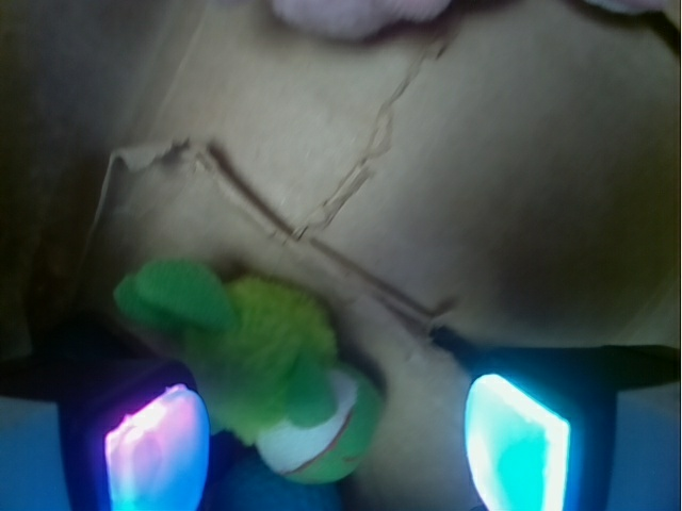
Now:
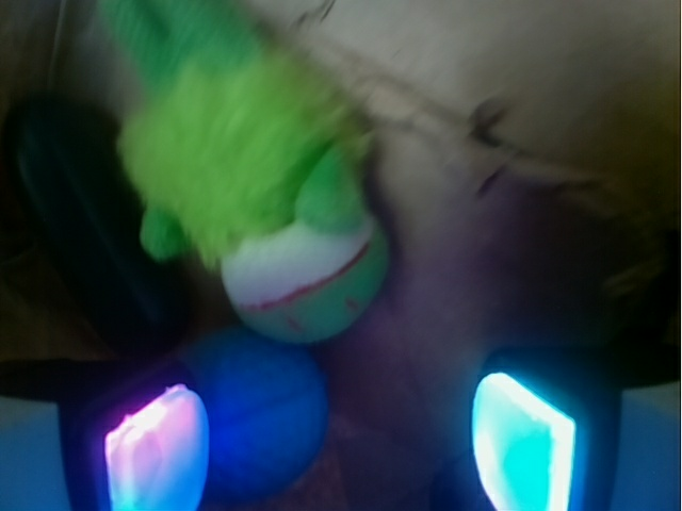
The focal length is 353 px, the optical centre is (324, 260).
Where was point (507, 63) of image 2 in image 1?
[462, 277]
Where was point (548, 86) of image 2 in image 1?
[490, 296]
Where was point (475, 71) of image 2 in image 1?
[437, 279]
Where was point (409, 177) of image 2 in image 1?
[381, 347]
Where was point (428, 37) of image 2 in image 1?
[405, 250]
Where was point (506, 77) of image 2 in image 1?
[460, 286]
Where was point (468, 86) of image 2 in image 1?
[431, 289]
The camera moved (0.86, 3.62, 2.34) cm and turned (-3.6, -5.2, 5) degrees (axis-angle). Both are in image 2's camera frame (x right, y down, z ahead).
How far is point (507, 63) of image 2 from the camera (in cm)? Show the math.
In image 1: (462, 277)
Lens distortion: too large to triangulate
Estimated depth ≈ 7.0 cm
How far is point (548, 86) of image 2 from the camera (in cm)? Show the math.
In image 1: (490, 296)
Lens distortion: too large to triangulate
Estimated depth ≈ 7.0 cm
